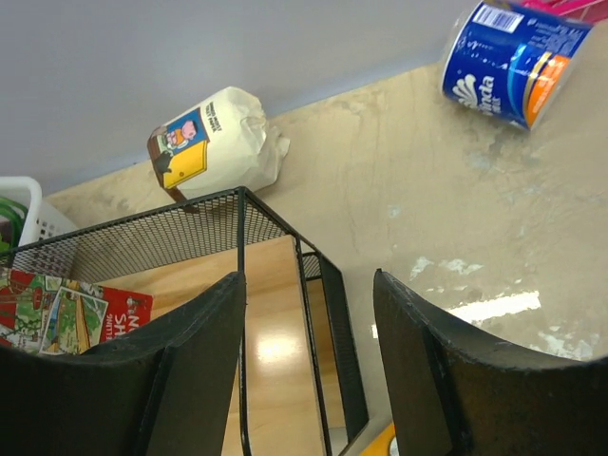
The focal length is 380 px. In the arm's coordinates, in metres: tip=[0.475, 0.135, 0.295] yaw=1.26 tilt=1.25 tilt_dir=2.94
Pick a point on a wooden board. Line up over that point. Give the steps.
Wooden board: at (283, 413)
Going straight down, the gripper lands at: (389, 337)
Offset right in the image ≈ -0.051 m
Offset up in the image ≈ -0.060 m
Image right, in the arm's axes = (cos(yaw), sin(yaw)) = (cos(1.26), sin(1.26)) = (0.306, 0.952)
Image up, in the arm's axes = (-sin(yaw), cos(yaw)) = (-0.952, 0.306)
Move = offset right · image right + offset up · image up = -0.051 · (0.306, 0.952) + (-0.060) · (-0.952, 0.306) = (0.042, -0.067) m
Goal = tip + move = (0.475, 0.135) + (0.042, -0.067) = (0.517, 0.068) m
Length of the move = √(0.042² + (-0.067)²) = 0.079 m
Lined up before moving (within 0.02 m)? 0.079 ≥ 0.02, so no
